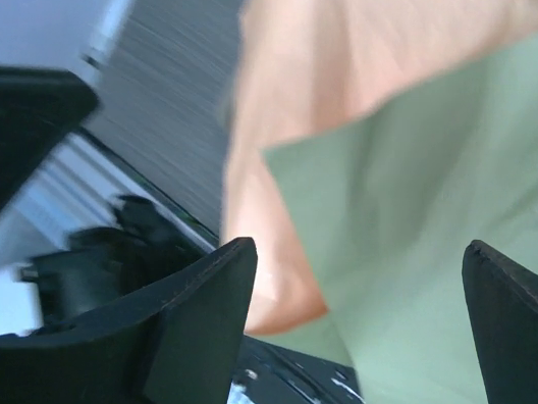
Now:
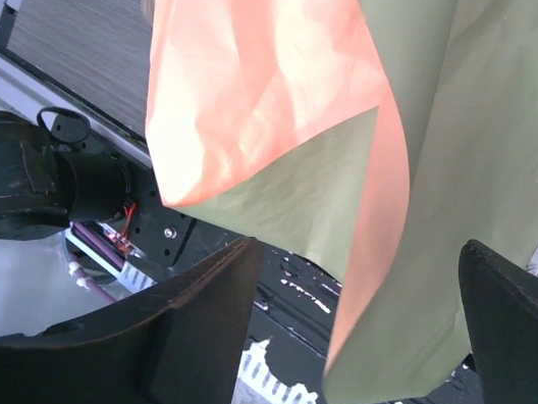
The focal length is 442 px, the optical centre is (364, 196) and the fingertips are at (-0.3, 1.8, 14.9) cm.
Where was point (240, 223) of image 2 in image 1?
[317, 348]
